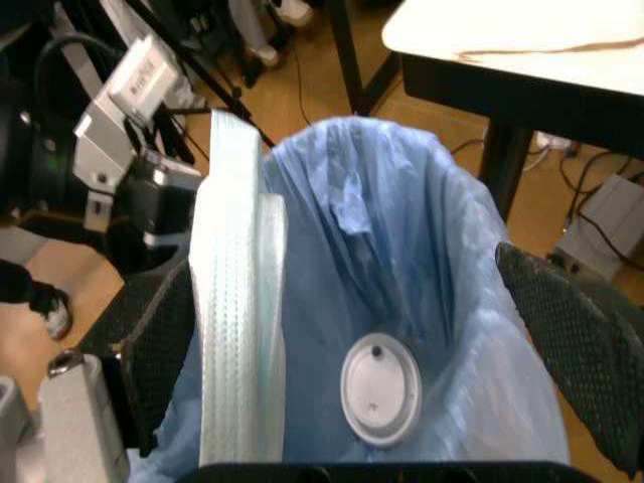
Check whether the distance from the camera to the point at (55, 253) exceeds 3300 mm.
no
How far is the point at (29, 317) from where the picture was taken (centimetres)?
160.7 cm
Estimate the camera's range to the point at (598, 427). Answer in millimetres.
75 mm
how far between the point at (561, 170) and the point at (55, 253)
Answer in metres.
2.393 m
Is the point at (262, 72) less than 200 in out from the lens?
yes
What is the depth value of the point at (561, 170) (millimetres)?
1038 mm
